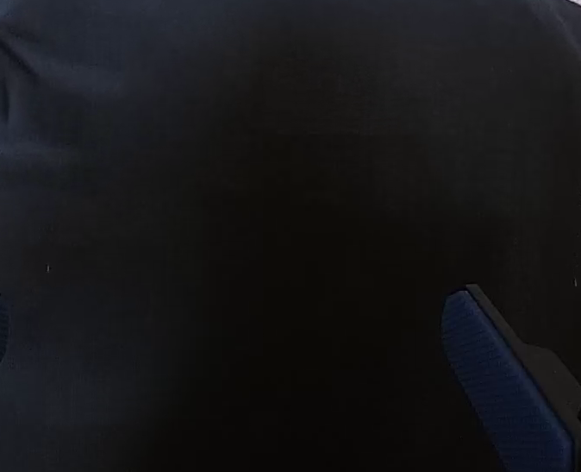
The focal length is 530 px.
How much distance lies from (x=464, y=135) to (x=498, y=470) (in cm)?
16.6

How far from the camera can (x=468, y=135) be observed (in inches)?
10.46

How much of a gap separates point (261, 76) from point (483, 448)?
0.199 meters

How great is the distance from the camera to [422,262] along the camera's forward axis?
21.8 centimetres

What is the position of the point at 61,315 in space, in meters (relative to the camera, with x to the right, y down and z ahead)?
(-0.077, 0.029, 0.170)

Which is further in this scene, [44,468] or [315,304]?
[315,304]

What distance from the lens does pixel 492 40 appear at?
0.321m

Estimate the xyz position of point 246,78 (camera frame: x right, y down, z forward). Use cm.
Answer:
(-2.1, -7.7, 25.5)

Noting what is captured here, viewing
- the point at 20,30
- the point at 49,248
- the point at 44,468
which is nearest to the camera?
the point at 44,468

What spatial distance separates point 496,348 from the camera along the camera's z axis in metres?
0.096

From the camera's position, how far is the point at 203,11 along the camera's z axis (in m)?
0.277

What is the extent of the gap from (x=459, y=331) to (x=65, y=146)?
0.172 metres

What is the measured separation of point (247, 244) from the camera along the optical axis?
205 millimetres

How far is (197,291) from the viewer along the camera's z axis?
0.190m

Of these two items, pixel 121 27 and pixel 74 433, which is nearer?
pixel 74 433

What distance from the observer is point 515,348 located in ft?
0.308

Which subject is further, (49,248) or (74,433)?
(49,248)

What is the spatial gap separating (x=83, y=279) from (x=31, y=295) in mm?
20

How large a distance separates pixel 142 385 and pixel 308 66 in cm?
18.1

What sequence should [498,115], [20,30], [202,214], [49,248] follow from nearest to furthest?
[49,248] → [202,214] → [20,30] → [498,115]

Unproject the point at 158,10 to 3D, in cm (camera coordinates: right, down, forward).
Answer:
(-7.2, -12.4, 26.9)

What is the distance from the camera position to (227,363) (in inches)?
7.03

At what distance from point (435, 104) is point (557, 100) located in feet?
0.311
